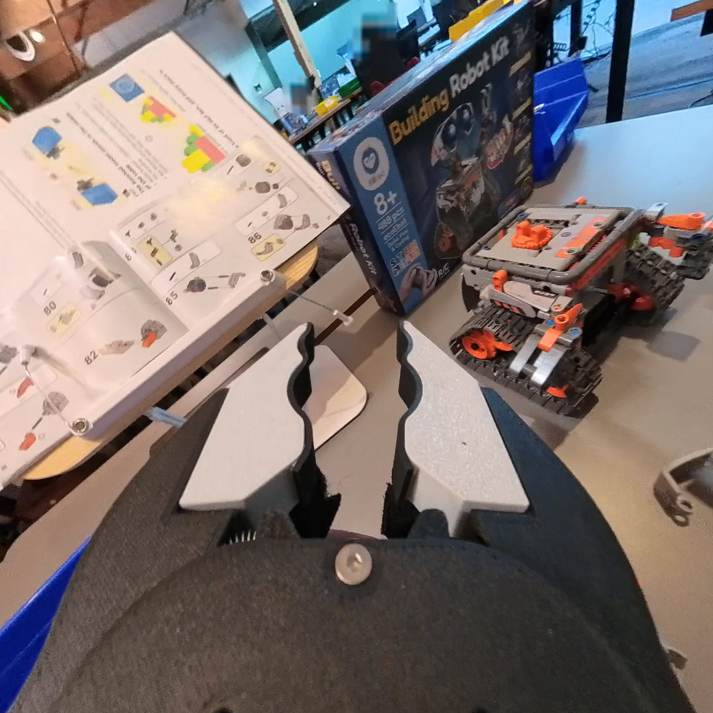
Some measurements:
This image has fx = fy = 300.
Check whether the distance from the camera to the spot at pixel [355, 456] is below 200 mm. no
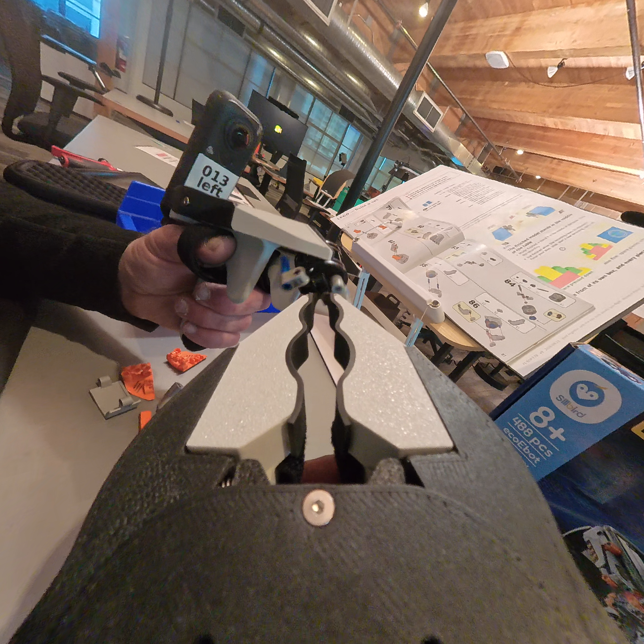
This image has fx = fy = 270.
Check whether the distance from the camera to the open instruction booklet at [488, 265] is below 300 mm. no
